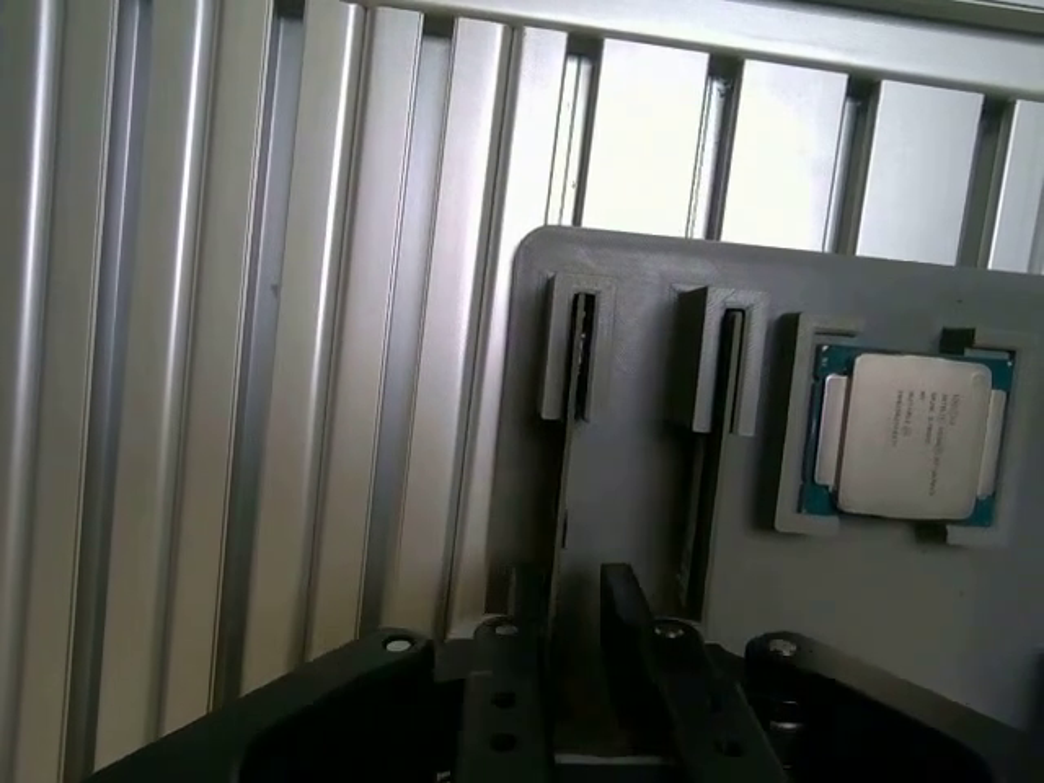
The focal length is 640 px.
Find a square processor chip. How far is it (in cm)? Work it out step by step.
Position in the image: (904, 433)
Opposite edges: (810, 427), (998, 442)
Span in the image = √((998 - 810)² + (442 - 427)²) = 189 px
Actual span ≈ 5.2 cm
Distance from the camera = focal length × actual span / span in the image = 640 × 5.2 / 189 = 17.6 cm
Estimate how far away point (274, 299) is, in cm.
18.1
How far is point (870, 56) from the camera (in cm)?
18.2
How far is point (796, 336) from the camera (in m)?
0.168
